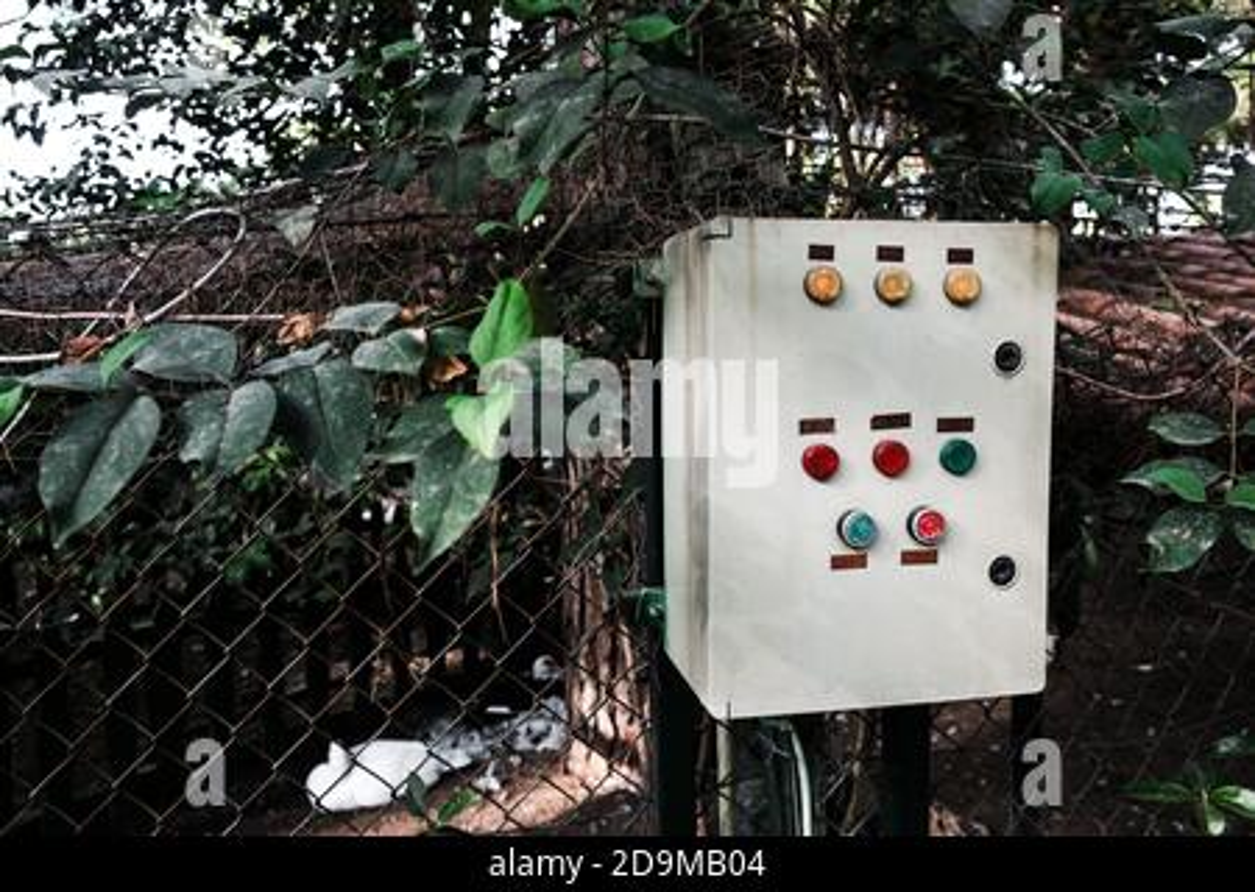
Taking 2.2 metres as the threshold, is the metal fence post at pixel x=665, y=678 beyond it from the camera?
A. No
B. Yes
Answer: A. No
Check whether the distance from the camera to the control panel box at pixel x=857, y=464 is below 2 metres.
A. No
B. Yes
Answer: B. Yes
camera distance: point x=1083, y=519 less than point x=999, y=489?
A. No
B. Yes
Answer: A. No
Distance of point x=277, y=386 from the lens?
A. 0.93 metres
B. 1.92 metres
C. 0.45 metres
D. 0.22 metres
Answer: A. 0.93 metres
What's the depth of point x=1100, y=491 in this frame?
A. 1.73 metres
B. 1.10 metres
Answer: A. 1.73 metres
what is distance between the control panel box at pixel x=857, y=464 and the metal fence post at pixel x=665, y=678
A. 0.46 metres
B. 0.32 metres
Answer: B. 0.32 metres
